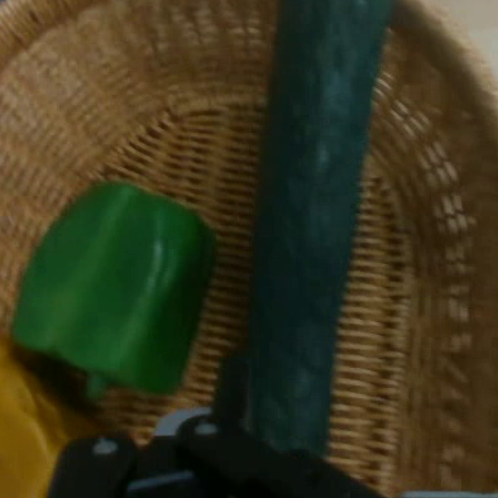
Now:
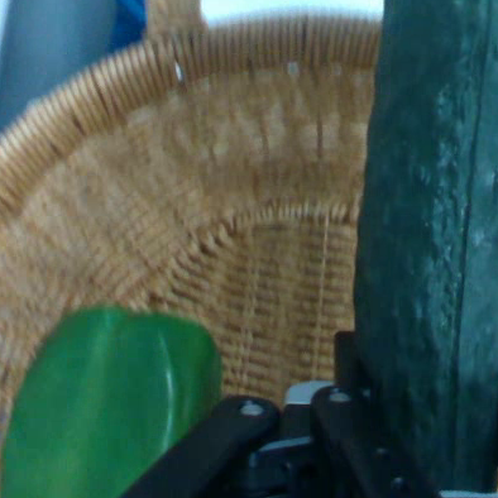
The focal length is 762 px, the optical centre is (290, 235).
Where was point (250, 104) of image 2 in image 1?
[183, 5]
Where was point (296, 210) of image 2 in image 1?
[226, 99]
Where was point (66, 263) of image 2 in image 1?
[33, 138]
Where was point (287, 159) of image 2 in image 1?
[219, 56]
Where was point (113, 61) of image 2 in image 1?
out of view
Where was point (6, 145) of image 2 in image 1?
out of view
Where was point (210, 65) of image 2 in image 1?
out of view
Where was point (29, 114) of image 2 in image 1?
out of view
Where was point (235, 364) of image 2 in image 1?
hidden
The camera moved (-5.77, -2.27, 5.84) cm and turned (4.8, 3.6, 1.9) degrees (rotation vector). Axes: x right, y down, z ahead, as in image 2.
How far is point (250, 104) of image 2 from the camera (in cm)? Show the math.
Same point in image 1: (183, 5)
Lens distortion: small
Without the rotation = (183, 5) rotated by (-4.8, -3.6, -1.9) degrees = (130, 75)
Parallax in x = 130 - 250 = -120 px
Pixels from centre = 130 - 290 = -160 px
Depth = (focal length * move right - pixels from centre * move ahead) / parallax = (762 * (-5.77) - (-160) * 5.84) / (-120) = (-4396.74 - (-934.4)) / (-120) = -3462.34 / (-120) = 28.9 cm
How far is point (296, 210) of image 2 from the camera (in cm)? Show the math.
Same point in image 1: (226, 99)
Lens distortion: small
Without the rotation = (226, 99) rotated by (-4.8, -3.6, -1.9) degrees = (175, 166)
Parallax in x = 175 - 296 = -121 px
Pixels from centre = 175 - 290 = -115 px
Depth = (focal length * move right - pixels from centre * move ahead) / parallax = (762 * (-5.77) - (-115) * 5.84) / (-121) = (-4396.74 - (-671.6)) / (-121) = -3725.14 / (-121) = 30.8 cm
